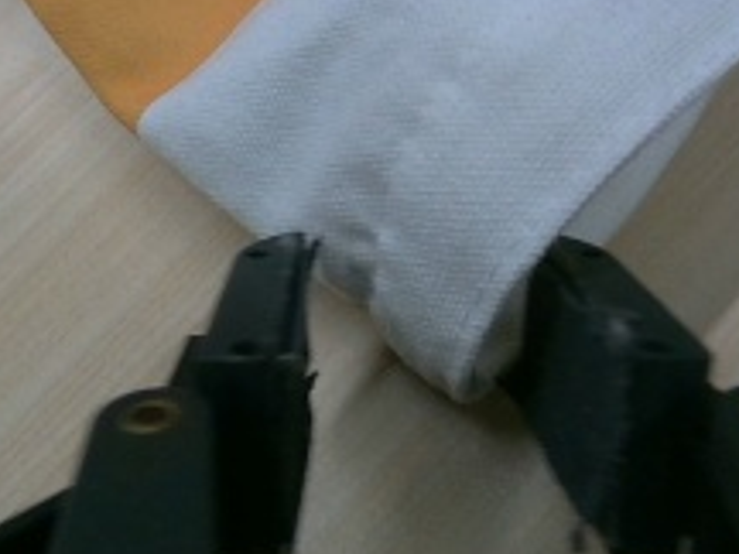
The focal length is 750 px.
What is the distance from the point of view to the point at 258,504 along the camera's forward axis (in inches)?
3.04

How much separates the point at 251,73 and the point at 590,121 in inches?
2.07

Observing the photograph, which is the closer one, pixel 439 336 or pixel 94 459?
pixel 94 459

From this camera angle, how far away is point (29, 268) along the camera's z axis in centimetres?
15.1

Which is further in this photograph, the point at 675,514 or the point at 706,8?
the point at 706,8

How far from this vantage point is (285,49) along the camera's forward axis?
0.112 metres

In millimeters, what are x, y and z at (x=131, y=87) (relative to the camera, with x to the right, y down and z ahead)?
(-49, -39, 150)

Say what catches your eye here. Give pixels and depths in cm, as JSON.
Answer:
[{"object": "bag", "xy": [439, 138], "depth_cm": 9.6}]

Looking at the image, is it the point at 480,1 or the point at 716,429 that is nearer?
the point at 716,429

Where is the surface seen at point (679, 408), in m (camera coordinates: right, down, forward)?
(0.030, 0.013, 0.072)

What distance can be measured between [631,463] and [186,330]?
8.8cm

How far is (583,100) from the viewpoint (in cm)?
9.3

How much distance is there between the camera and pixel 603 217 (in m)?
0.124

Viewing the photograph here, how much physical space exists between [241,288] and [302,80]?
0.131 ft

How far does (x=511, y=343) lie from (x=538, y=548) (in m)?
0.036

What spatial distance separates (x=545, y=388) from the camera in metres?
0.090

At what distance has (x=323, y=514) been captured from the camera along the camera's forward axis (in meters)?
0.121

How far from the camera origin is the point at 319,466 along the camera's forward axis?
124mm
